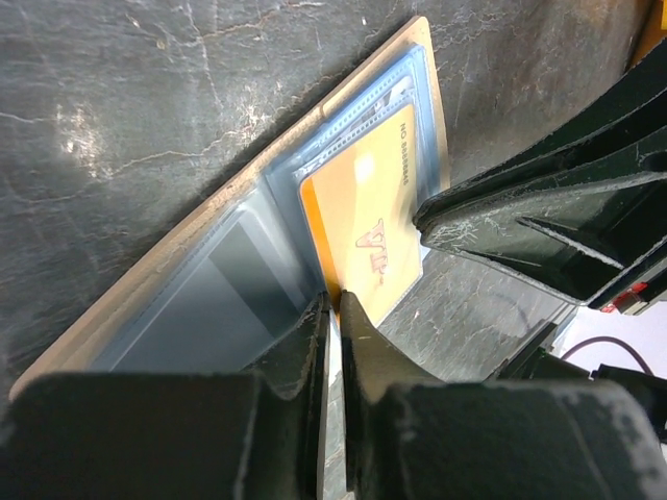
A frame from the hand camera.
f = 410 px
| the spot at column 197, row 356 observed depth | 117 millimetres |
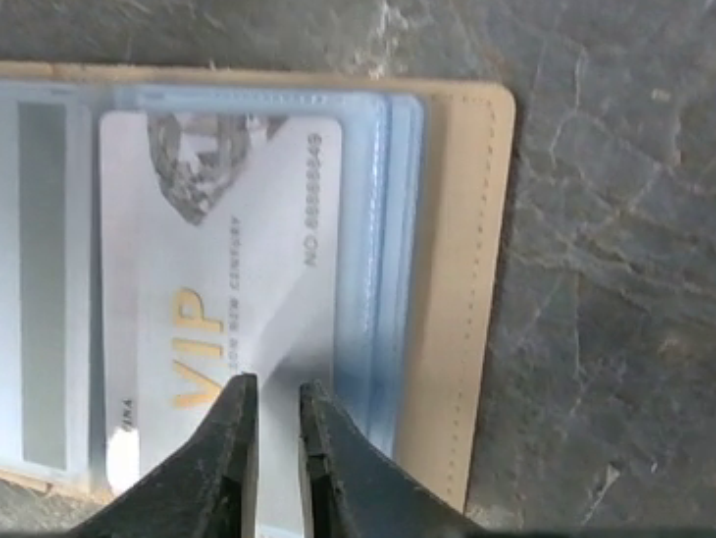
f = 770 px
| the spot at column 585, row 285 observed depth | 148 millimetres |
